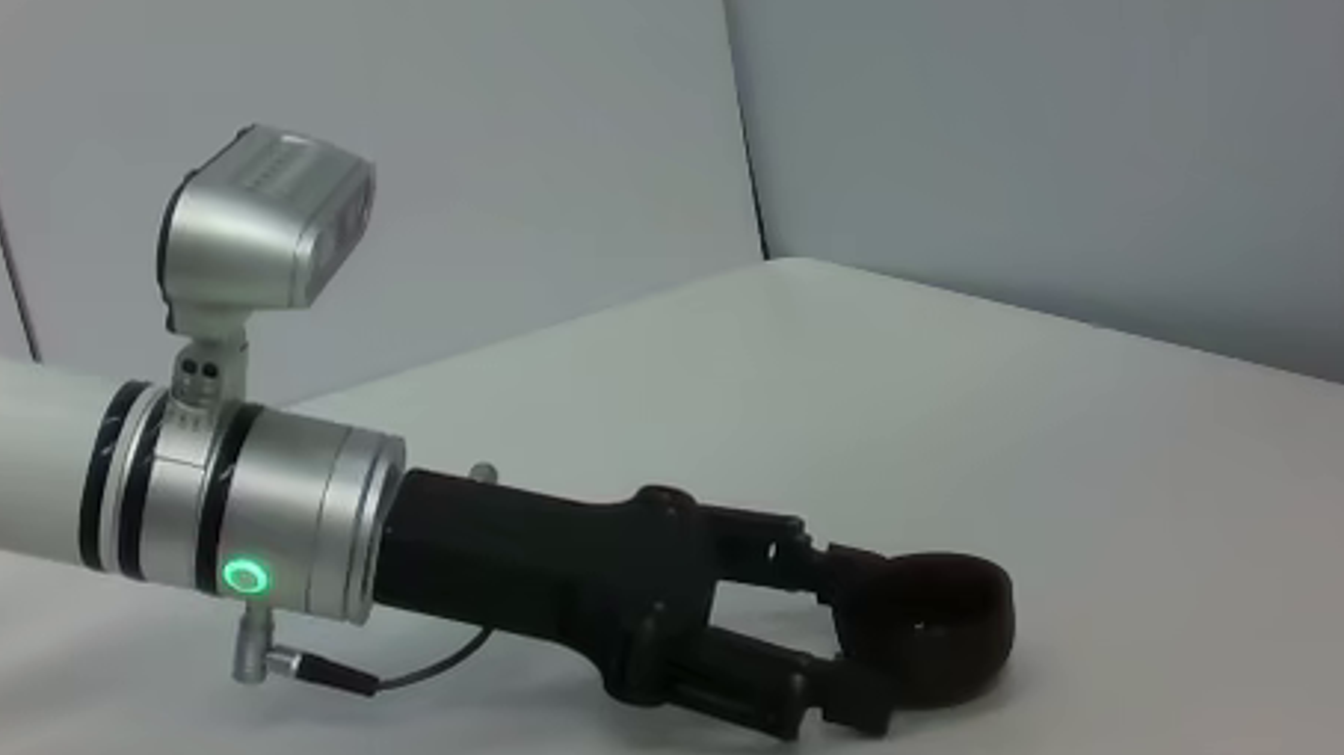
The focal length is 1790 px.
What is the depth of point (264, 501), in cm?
50.6
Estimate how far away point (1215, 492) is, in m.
0.62
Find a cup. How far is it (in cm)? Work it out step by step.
Position in the image: (925, 623)
Opposite edges: (836, 632), (1013, 632)
Size in pixels = 1013 - 836 = 177 px
True size ≈ 5.1 cm
Distance = focal length · true size / size in pixels = 1790 · 5.1 / 177 = 51.6 cm
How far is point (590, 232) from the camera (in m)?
0.98
